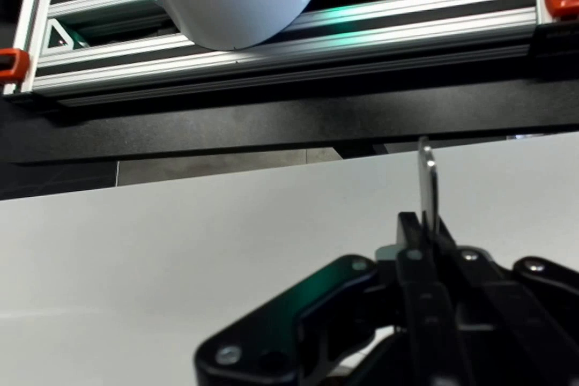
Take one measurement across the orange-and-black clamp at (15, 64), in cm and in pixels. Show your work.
Real size ≈ 3.2 cm
Edge pixels: (15, 48), (15, 82)
Size in the image = 82 - 48 = 34 px
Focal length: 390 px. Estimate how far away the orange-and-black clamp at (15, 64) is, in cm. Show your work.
Depth = focal length × real size / size in the image = 390 × 3.2 / 34 = 36.7 cm
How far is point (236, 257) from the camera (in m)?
0.27
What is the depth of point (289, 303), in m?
0.10
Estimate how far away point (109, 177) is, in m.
1.51
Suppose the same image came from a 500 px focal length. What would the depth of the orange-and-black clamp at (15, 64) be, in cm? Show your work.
Depth = focal length × real size / size in the image = 500 × 3.2 / 34 = 47.1 cm
